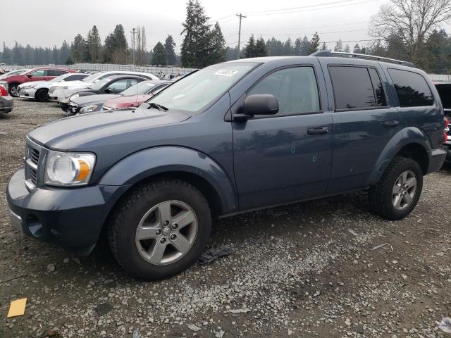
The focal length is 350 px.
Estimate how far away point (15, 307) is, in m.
2.393
